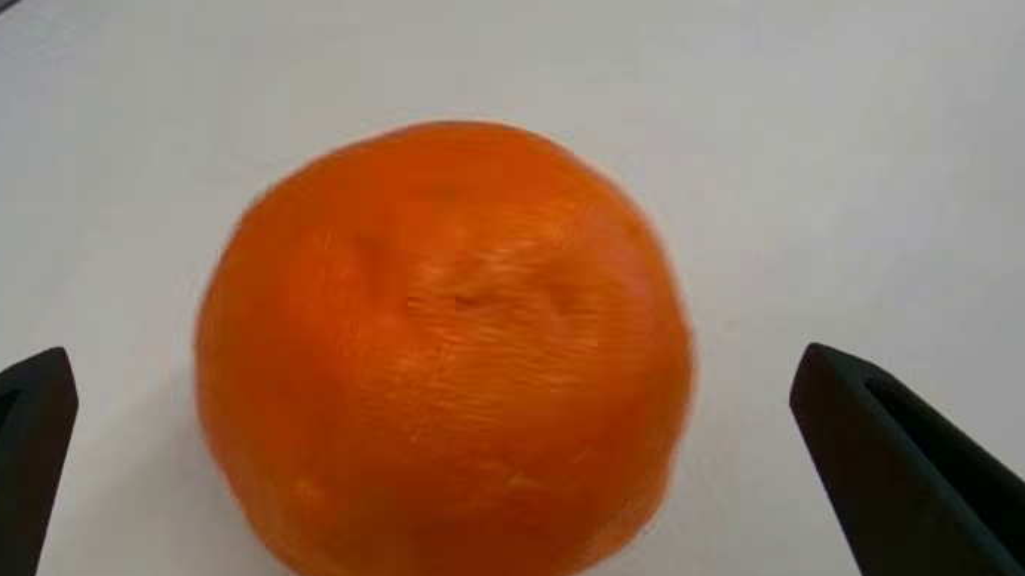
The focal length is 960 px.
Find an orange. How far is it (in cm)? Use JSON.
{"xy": [444, 367], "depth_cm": 12.0}
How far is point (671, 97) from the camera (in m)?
0.21
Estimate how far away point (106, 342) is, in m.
0.20
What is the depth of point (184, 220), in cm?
20.1
